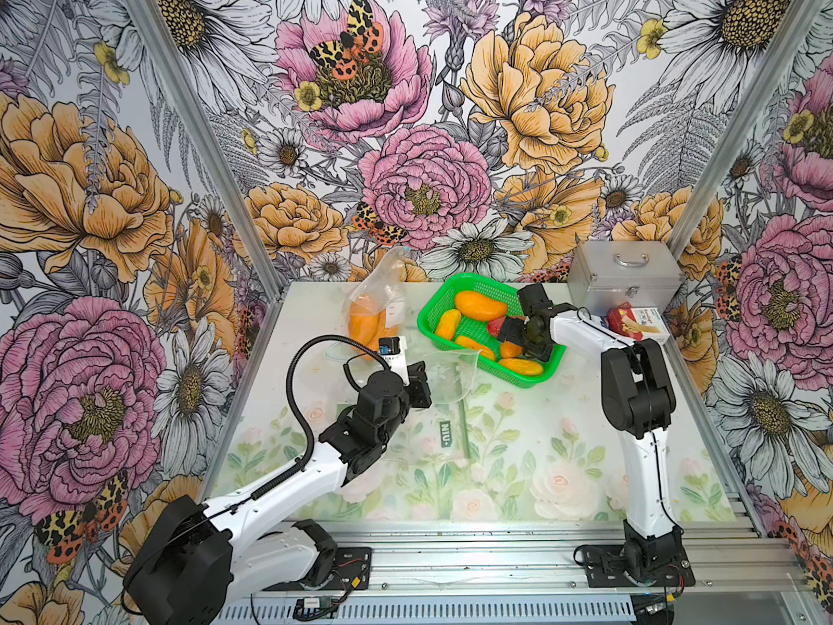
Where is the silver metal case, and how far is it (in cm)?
(644, 274), 107.7 cm
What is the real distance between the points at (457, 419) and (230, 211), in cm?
78.6
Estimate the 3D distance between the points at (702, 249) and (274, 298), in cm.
125.3
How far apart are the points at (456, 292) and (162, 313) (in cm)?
69.7
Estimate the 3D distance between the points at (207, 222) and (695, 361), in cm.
129.6
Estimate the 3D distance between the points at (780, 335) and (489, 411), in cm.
62.9
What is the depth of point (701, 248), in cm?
104.5
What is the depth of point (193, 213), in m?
0.883
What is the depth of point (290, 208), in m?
1.061
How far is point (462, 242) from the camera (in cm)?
115.0
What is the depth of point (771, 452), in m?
0.824
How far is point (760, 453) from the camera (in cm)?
85.5
